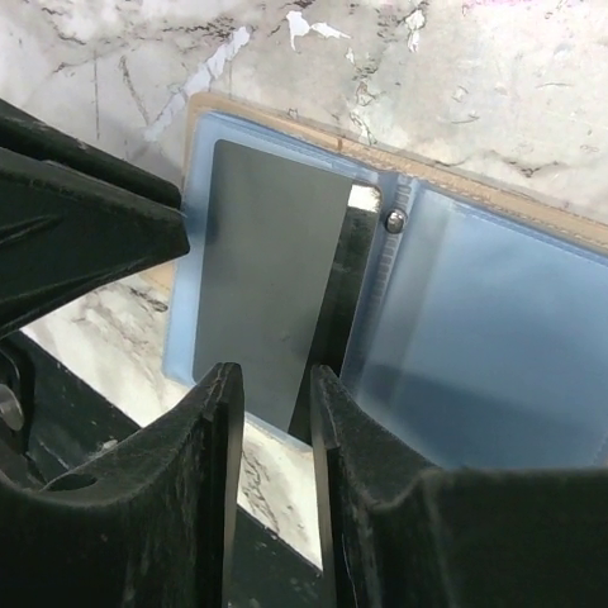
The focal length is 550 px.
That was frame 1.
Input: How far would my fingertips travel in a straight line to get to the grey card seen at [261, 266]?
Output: roughly 37 mm
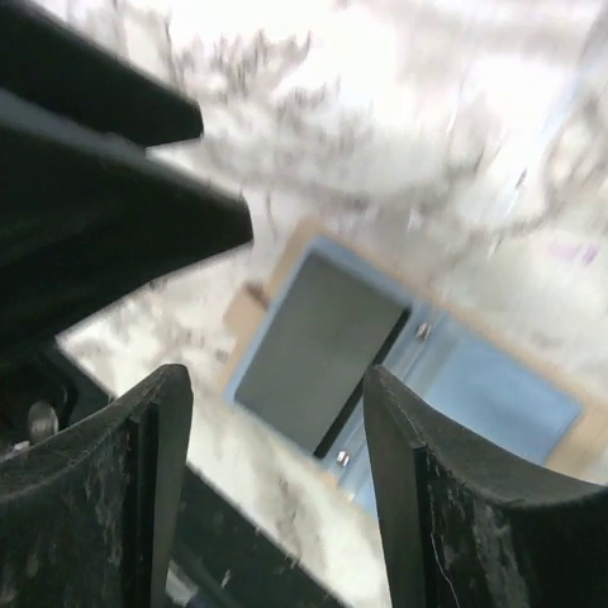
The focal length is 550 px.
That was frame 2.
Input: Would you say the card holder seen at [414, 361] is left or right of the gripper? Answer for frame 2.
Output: right
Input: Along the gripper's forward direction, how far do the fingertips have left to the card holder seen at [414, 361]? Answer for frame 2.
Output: roughly 52 mm
